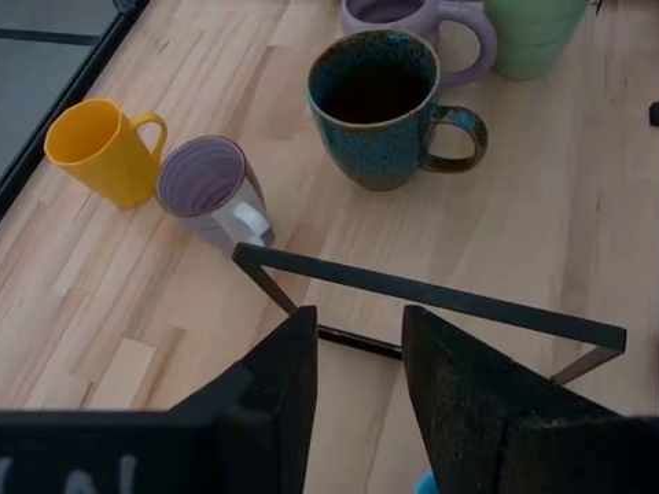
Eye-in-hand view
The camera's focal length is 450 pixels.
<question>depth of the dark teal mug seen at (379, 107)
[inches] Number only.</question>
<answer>15.2</answer>
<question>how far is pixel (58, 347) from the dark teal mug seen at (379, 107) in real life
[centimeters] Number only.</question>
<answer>40.6</answer>
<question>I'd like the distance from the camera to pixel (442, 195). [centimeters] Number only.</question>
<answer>40.7</answer>
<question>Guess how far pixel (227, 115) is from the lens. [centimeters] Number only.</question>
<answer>56.2</answer>
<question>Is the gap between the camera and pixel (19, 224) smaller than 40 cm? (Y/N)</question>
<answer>N</answer>
